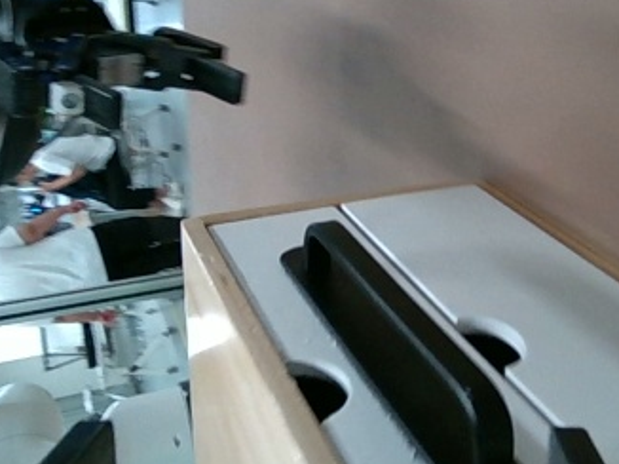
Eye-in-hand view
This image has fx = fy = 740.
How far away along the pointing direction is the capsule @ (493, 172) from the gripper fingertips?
There isn't a capsule in this view.
